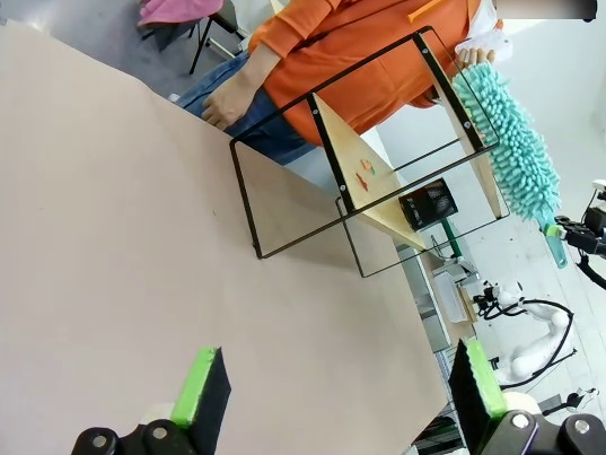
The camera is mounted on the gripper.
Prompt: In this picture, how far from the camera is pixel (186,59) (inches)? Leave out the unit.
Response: 96.0

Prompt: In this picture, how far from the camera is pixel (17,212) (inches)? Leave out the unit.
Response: 11.3

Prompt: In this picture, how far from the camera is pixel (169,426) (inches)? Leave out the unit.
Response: 3.6

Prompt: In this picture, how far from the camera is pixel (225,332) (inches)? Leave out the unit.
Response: 17.7

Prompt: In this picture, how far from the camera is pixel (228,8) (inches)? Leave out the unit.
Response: 84.5

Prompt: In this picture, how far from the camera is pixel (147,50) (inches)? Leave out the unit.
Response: 82.9

